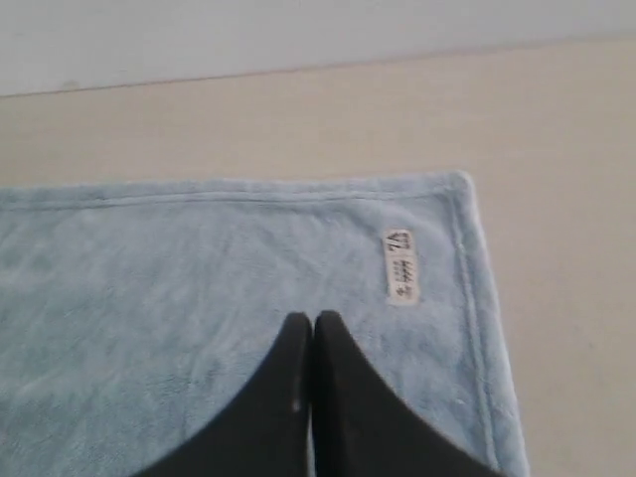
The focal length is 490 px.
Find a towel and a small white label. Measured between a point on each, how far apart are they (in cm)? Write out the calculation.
Towel: pixel (149, 295), depth ≈ 35.3 cm
Small white label: pixel (400, 257), depth ≈ 35.4 cm
Difference in the image plane ≈ 18.3 cm
Depth difference = 35.4 − 35.3 = 0.1 cm
Total distance = √(difference in the image plane² + depth difference²) = √(18.3² + 0.1²) = 18.3 cm
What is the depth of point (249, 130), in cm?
43.7
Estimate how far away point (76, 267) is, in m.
0.372
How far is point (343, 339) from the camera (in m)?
0.101
